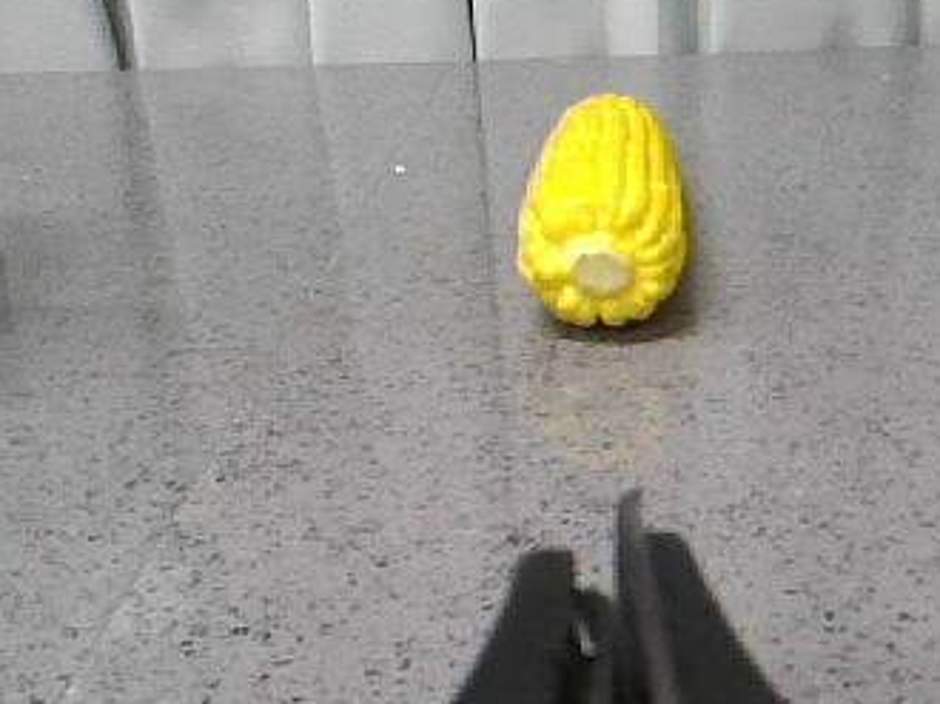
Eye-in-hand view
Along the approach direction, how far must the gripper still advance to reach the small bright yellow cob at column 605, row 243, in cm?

About 28.2 centimeters, forward only.

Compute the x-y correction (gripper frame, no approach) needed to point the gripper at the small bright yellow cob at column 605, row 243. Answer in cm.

It's 0.2 centimeters to the right and 6.5 centimeters down.

